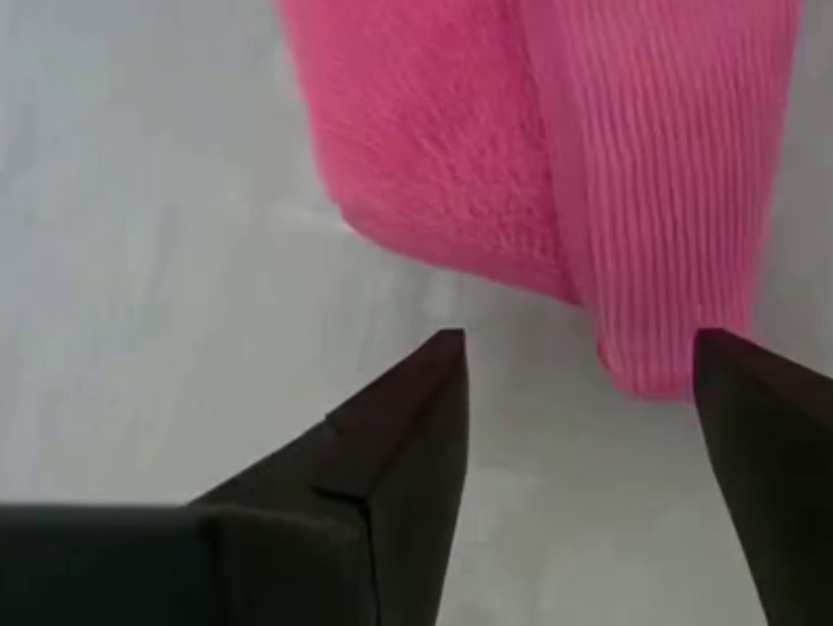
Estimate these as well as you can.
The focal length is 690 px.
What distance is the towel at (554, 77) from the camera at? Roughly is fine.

approximately 13 cm

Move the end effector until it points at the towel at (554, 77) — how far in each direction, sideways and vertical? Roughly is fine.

0 cm to the left, 4 cm up

